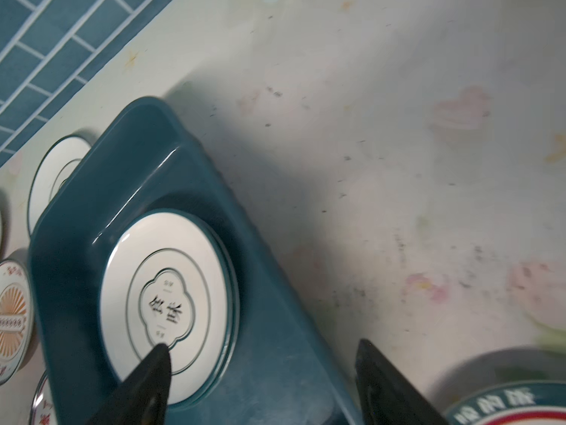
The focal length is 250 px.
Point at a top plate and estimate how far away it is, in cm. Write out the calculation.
Location: (70, 148)
Endpoints: (27, 210), (78, 136)
Apparent span = sqrt((78 - 27)^2 + (210 - 136)^2) = 90 px
Actual span ≈ 14.9 cm
Depth = focal length * actual span / apparent span = 250 * 14.9 / 90 = 41.4 cm
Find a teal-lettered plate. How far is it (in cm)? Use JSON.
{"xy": [533, 403], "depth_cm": 15.1}
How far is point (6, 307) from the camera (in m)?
0.436
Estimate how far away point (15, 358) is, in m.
0.406
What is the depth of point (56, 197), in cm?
28.9
